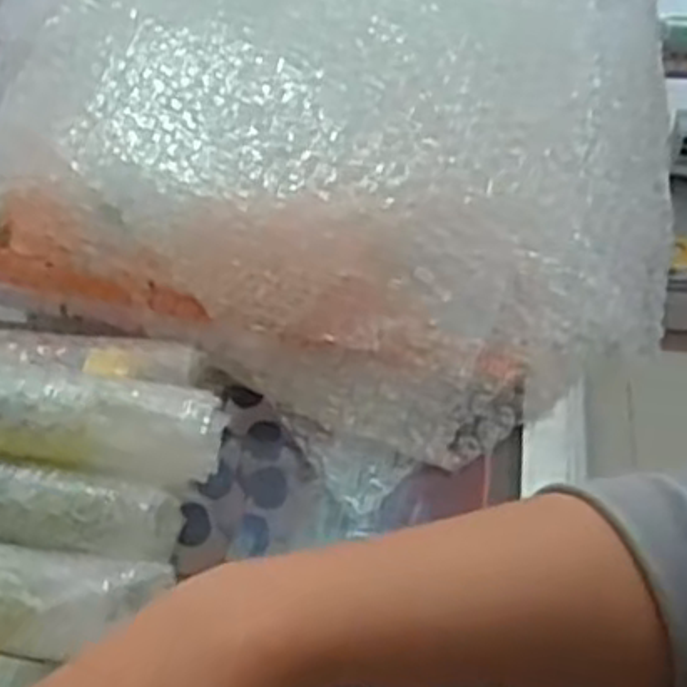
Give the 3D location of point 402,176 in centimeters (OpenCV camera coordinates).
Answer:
(2.7, -7.8, 48.0)

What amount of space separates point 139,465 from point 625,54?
358mm

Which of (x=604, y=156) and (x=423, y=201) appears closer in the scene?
(x=423, y=201)

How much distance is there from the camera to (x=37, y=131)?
48.9 cm

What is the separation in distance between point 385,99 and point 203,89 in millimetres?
91

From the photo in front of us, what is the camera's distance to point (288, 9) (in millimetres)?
547

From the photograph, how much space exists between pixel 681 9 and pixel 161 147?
1.483 metres

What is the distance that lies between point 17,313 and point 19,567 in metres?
0.201

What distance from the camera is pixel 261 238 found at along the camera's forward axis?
464 mm

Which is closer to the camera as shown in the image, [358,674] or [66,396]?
[358,674]

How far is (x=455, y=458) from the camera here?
46.3 cm

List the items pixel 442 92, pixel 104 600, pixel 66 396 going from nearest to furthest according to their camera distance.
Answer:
pixel 104 600 < pixel 66 396 < pixel 442 92

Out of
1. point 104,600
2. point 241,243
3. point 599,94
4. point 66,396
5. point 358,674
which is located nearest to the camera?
point 358,674

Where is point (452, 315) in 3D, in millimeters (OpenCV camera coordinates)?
(49, -13, 470)

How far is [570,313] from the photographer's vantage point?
1.630 feet

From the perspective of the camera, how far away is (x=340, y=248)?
46.7 centimetres

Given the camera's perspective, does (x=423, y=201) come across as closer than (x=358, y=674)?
No

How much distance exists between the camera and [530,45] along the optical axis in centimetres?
53.2

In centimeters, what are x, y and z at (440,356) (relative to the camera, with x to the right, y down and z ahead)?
(4.2, 0.6, 46.1)

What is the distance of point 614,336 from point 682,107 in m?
1.379

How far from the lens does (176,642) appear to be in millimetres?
286

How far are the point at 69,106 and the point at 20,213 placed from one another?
6.3cm

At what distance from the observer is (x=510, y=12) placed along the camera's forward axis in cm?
54.3
